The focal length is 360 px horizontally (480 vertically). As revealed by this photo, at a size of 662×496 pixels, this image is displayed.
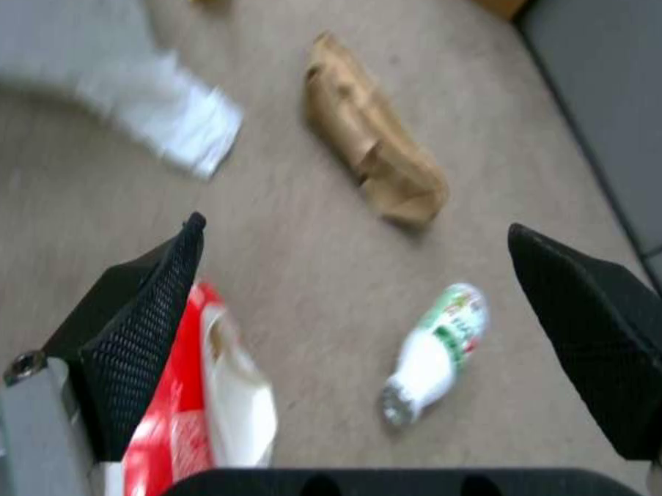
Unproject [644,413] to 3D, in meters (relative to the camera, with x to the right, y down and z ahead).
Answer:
(0.063, 0.025, 0.071)

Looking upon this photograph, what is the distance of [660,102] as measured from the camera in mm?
758

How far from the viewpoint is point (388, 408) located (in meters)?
0.273

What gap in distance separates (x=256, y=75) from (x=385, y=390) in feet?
0.793

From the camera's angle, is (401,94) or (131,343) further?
(401,94)

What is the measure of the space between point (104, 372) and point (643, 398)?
0.107 meters

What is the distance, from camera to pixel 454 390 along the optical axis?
320mm

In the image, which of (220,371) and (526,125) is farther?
(526,125)

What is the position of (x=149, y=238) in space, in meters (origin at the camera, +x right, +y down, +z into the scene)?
(-0.118, -0.005, 0.232)

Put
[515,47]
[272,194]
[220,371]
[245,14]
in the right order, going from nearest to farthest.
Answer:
[220,371] → [272,194] → [245,14] → [515,47]

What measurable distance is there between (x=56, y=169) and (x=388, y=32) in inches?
16.85

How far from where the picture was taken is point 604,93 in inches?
32.94

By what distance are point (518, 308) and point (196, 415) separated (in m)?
0.372

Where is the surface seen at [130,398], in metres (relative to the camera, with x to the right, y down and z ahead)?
(-0.045, 0.025, 0.079)

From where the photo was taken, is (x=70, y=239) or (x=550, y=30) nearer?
(x=70, y=239)

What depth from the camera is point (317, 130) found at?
0.354 m

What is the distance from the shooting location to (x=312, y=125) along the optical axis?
0.354m

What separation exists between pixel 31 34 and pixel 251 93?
0.511ft

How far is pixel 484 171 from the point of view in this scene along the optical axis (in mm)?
500

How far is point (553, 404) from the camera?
0.389 metres

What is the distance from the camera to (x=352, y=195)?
1.125 ft

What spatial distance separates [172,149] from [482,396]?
31.4 cm

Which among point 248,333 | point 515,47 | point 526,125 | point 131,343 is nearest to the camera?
point 131,343
